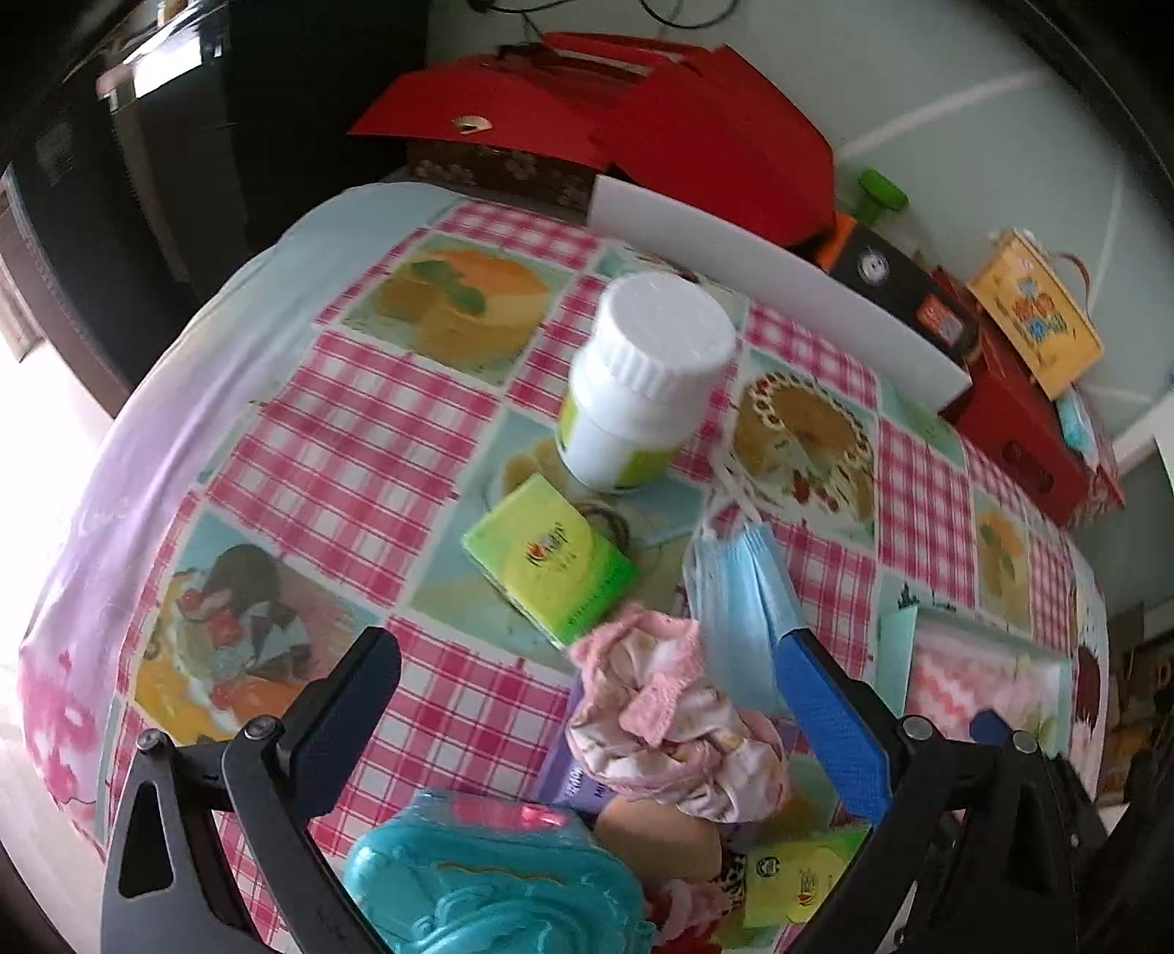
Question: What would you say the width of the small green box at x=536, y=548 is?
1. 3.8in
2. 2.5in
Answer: 2. 2.5in

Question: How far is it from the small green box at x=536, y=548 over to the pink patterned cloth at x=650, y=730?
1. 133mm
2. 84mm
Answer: 2. 84mm

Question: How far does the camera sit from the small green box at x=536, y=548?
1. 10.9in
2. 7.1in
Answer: 2. 7.1in

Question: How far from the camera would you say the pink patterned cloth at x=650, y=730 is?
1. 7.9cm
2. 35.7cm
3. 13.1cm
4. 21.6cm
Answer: 3. 13.1cm

